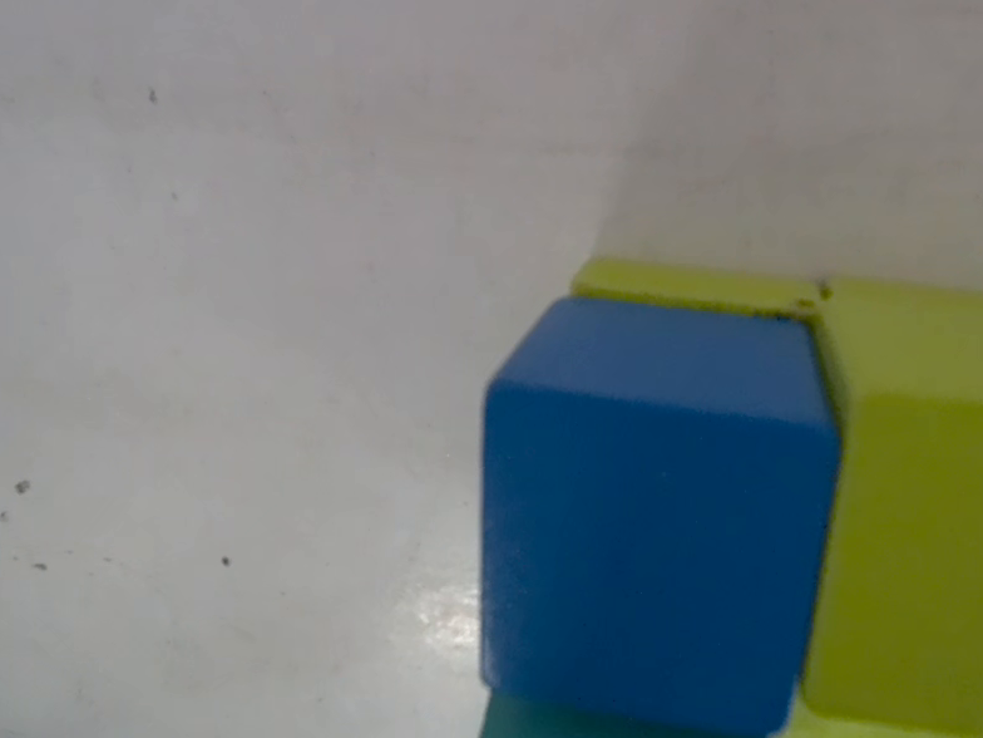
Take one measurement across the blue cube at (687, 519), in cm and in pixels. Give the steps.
Real span ≈ 3.0 cm
Edges: (484, 497), (826, 534)
Apparent span = √((826 − 484)² + (534 − 497)²) = 344 px
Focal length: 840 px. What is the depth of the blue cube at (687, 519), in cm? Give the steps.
Depth = focal length × real span / apparent span = 840 × 3.0 / 344 = 7.3 cm
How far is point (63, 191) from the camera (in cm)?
11.7
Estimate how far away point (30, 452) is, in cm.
13.4
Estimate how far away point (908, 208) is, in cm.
10.2
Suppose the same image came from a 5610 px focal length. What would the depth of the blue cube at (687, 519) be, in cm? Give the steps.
Depth = focal length × real span / apparent span = 5610 × 3.0 / 344 = 48.9 cm
